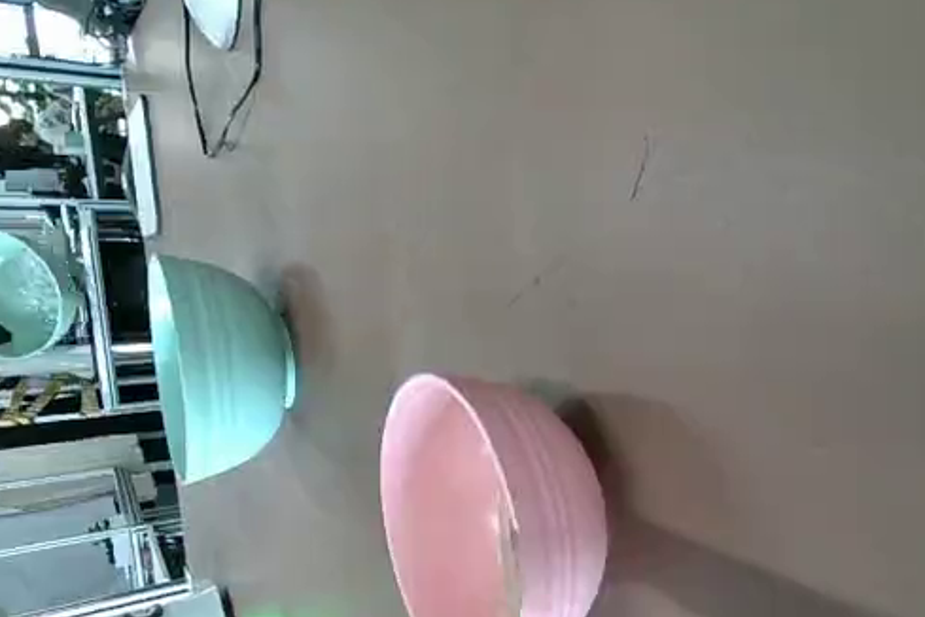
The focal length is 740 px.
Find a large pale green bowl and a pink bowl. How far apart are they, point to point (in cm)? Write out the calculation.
Large pale green bowl: pixel (222, 345), depth ≈ 56.6 cm
Pink bowl: pixel (458, 451), depth ≈ 32.0 cm
Offset in the image plane ≈ 22.7 cm
Depth offset = 56.6 − 32.0 = 24.6 cm
Straight-line distance = √(offset in the image plane² + depth offset²) = √(22.7² + 24.6²) = 33.5 cm
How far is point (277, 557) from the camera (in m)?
0.835
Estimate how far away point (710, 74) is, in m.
0.213
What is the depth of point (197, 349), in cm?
55.1
